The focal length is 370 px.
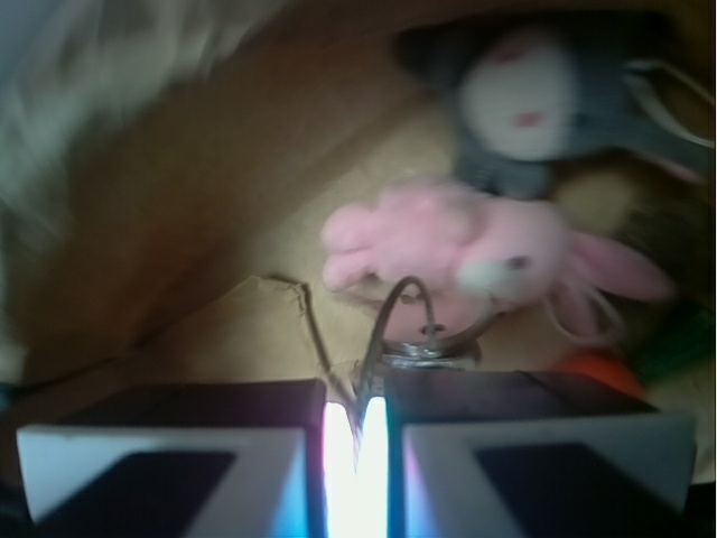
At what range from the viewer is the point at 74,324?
133mm

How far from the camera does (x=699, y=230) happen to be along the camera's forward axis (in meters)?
0.09

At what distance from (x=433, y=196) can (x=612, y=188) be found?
0.209ft

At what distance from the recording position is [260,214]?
0.16 metres

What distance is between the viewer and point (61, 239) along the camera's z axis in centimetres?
8.8

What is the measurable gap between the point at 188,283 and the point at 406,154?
11.6 centimetres

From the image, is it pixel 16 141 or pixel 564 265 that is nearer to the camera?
pixel 16 141

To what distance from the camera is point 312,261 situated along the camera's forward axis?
0.530 ft

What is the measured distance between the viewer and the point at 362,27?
0.302 feet

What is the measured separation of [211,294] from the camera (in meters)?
0.18

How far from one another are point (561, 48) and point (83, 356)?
19.3cm

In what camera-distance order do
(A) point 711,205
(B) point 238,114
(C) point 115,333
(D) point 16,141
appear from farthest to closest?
1. (C) point 115,333
2. (B) point 238,114
3. (A) point 711,205
4. (D) point 16,141

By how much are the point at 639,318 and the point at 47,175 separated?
173 millimetres

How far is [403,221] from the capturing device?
0.380 feet

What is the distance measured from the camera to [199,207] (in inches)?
5.84

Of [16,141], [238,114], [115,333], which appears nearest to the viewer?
[16,141]

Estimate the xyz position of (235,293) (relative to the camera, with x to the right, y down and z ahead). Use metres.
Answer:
(-0.049, 0.009, 0.173)

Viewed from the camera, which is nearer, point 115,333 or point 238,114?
point 238,114

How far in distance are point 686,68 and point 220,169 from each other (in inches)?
5.65

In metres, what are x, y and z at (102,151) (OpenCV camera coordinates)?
(-0.057, -0.029, 0.085)

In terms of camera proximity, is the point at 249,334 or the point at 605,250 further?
the point at 249,334

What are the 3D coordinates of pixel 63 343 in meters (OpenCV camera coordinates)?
(-0.105, 0.026, 0.132)

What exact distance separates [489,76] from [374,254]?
0.06 m
